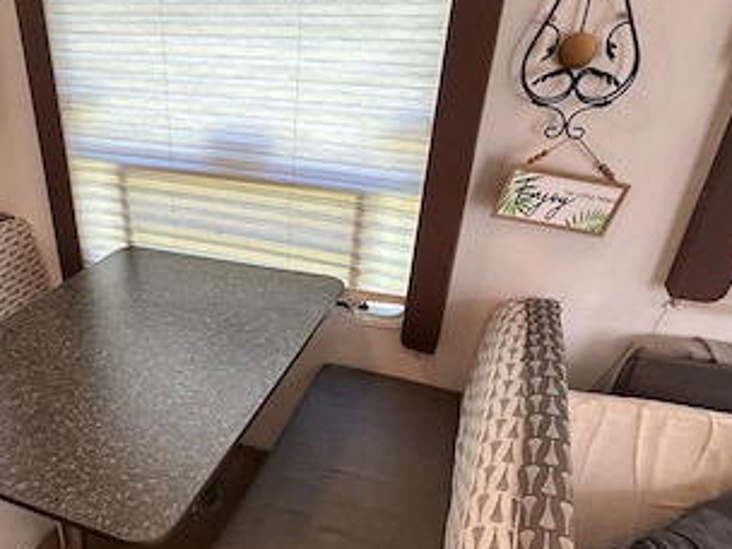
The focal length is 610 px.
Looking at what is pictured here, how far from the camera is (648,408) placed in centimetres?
157

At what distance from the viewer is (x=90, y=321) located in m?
1.46

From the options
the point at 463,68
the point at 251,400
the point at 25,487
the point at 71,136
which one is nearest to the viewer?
the point at 25,487

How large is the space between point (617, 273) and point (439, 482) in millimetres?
708

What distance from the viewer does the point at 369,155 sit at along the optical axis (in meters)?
1.76

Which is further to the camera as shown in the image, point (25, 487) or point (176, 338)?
point (176, 338)

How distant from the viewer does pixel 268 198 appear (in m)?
1.88

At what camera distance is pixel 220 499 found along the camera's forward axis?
2002 millimetres

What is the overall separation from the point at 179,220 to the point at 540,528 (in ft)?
4.69

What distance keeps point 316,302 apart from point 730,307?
1000 mm

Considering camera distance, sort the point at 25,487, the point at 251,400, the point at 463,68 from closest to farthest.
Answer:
the point at 25,487
the point at 251,400
the point at 463,68

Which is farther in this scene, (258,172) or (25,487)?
(258,172)

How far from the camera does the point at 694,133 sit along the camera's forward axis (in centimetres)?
163

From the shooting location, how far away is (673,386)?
1.70 metres

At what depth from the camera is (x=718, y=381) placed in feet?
5.51

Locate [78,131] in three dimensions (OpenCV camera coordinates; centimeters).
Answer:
(-96, -48, 192)

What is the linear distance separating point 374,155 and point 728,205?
31.3 inches

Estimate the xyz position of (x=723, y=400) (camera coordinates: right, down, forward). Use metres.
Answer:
(0.80, 0.32, 1.67)

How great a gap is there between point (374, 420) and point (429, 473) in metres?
0.23

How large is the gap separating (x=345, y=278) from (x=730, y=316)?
956 mm

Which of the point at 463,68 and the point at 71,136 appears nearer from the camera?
the point at 463,68

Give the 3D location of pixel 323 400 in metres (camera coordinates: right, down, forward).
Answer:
(-0.14, 0.38, 1.80)

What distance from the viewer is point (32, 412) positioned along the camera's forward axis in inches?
43.1
